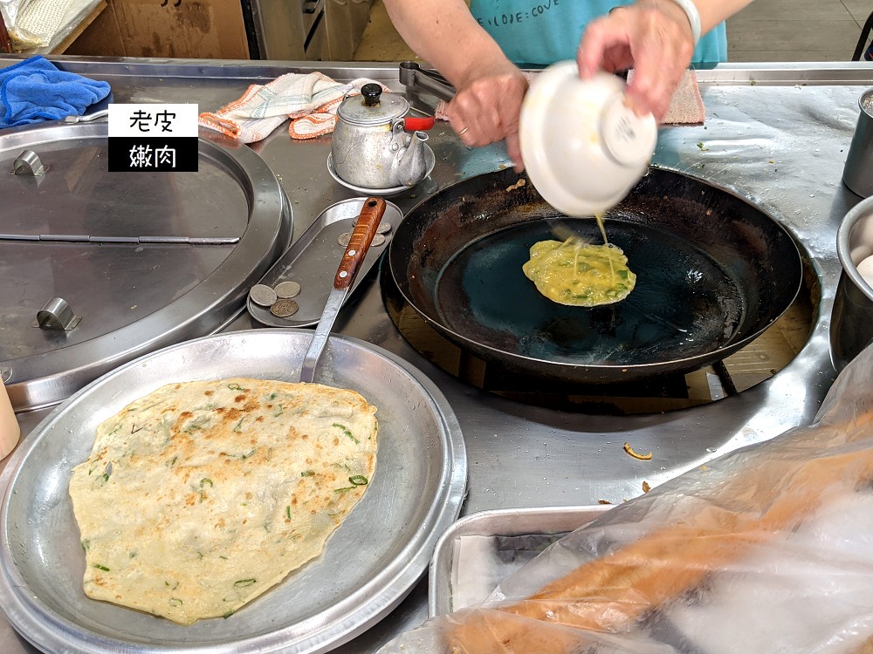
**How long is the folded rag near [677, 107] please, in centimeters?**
About 30.5 cm.

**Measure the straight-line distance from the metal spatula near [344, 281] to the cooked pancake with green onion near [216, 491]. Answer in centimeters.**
~22.3 cm

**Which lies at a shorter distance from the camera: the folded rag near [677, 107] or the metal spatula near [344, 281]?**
the metal spatula

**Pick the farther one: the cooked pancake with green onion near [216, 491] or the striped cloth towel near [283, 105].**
The striped cloth towel.

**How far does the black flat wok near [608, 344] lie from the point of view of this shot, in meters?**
Somewhere near 0.924 m.

